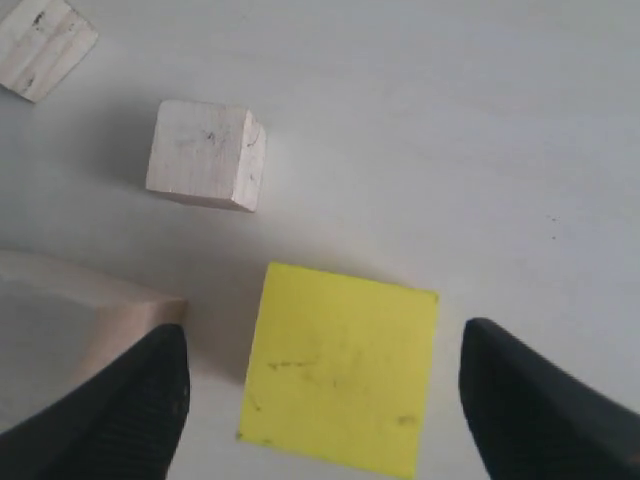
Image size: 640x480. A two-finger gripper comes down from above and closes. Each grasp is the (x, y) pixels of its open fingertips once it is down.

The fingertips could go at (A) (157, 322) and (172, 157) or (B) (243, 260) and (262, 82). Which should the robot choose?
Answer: B

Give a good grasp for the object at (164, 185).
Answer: [[210, 247], [216, 88]]

